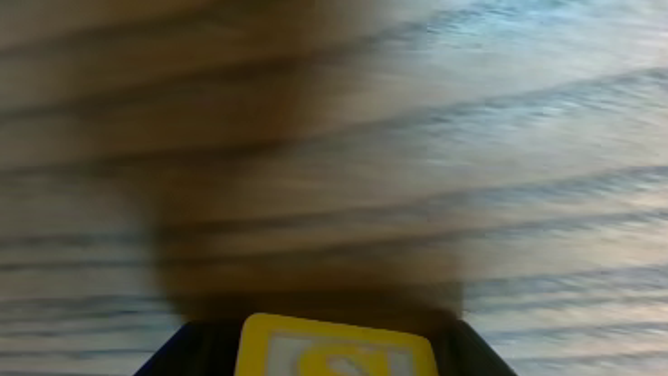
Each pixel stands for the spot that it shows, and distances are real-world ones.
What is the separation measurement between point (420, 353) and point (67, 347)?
0.058m

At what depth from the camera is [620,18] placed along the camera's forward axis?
80 millimetres

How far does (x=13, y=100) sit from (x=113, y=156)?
0.016 m

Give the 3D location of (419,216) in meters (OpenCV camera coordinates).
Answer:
(0.013, 0.004, 0.091)

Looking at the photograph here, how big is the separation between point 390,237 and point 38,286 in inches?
2.23

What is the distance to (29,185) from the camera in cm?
8.7

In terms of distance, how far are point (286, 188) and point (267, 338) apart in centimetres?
2.2

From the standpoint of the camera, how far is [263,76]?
0.081 m

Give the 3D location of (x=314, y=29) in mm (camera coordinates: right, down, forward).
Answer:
(-3, -22, 79)

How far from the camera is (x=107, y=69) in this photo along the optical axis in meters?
0.080

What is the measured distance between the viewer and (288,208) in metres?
0.089

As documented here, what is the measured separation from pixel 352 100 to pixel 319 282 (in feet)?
0.099

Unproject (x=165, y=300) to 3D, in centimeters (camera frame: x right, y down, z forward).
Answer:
(-2.7, 1.8, 9.6)

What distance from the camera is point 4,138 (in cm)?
8.4

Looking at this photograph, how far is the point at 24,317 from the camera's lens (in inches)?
3.78

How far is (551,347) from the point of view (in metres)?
0.101

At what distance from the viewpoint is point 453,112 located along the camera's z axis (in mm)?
84

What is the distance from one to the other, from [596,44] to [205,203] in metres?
0.060
